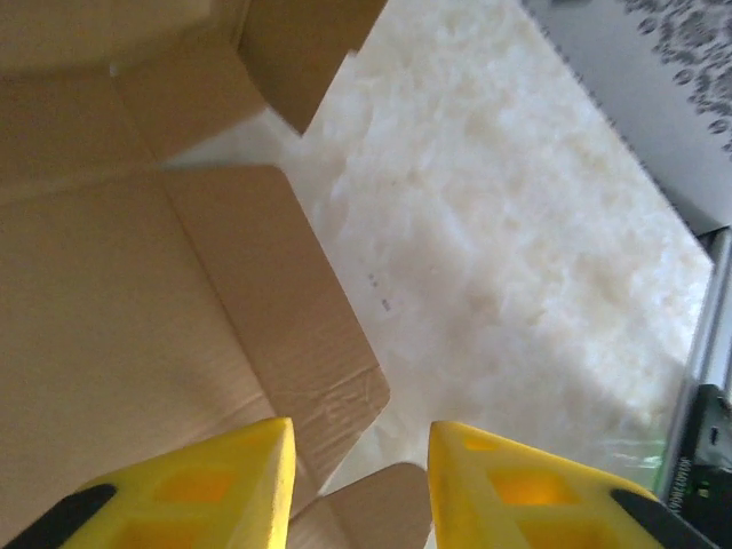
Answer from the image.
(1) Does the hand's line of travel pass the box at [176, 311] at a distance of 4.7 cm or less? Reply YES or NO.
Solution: NO
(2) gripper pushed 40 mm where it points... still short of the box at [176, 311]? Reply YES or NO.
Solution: YES
